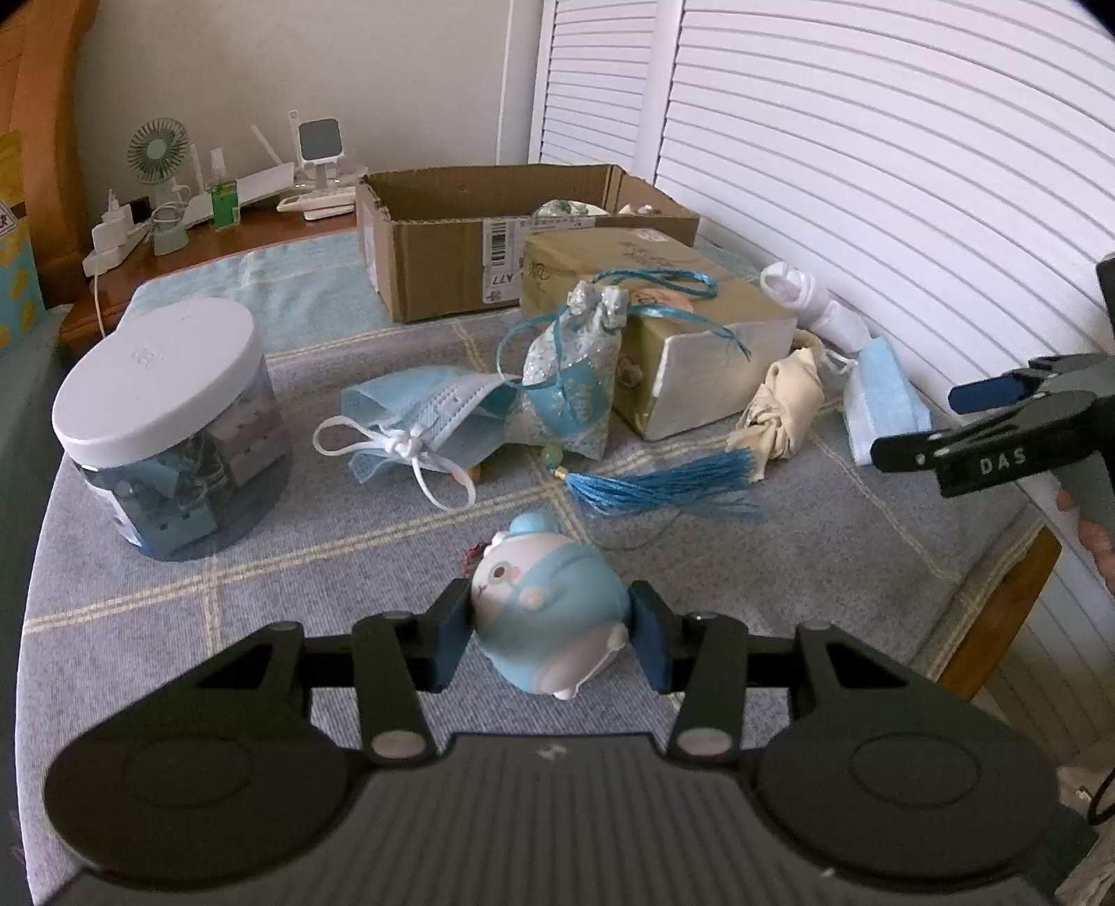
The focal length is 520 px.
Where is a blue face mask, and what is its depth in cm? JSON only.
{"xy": [435, 417], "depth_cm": 18.6}
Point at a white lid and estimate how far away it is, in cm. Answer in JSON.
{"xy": [172, 369], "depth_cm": 15.1}
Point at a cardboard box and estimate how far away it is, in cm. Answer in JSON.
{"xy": [443, 234], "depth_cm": 27.4}
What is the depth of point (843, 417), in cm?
28.2
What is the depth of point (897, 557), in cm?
20.6
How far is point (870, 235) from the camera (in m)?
0.34
